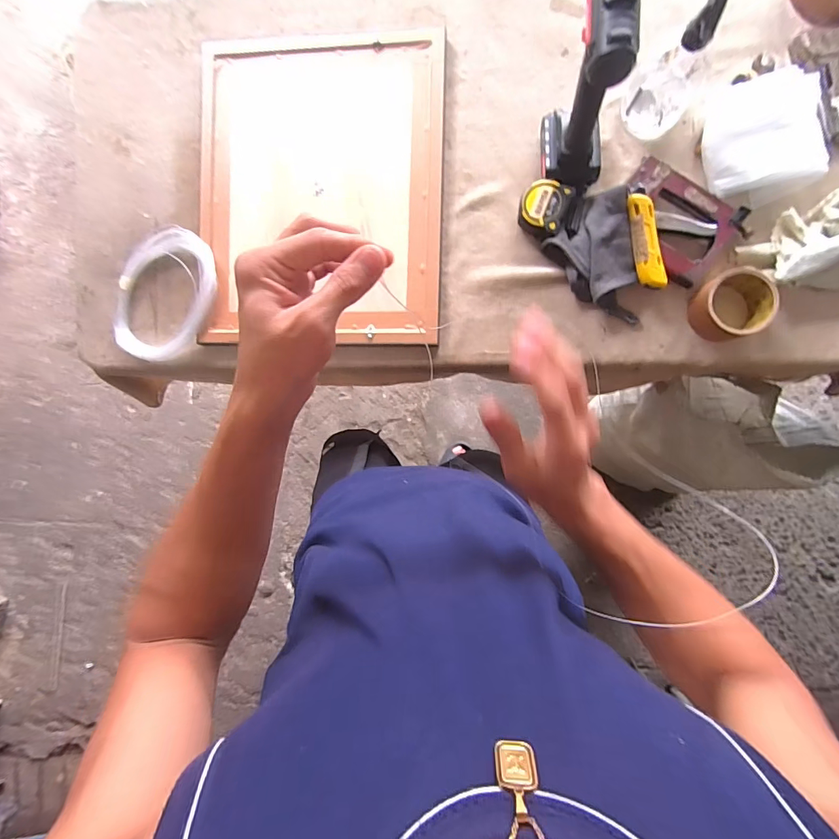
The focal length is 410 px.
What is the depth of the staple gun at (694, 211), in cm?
56.5
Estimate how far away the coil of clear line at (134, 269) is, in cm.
63.9
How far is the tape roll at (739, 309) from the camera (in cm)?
54.1
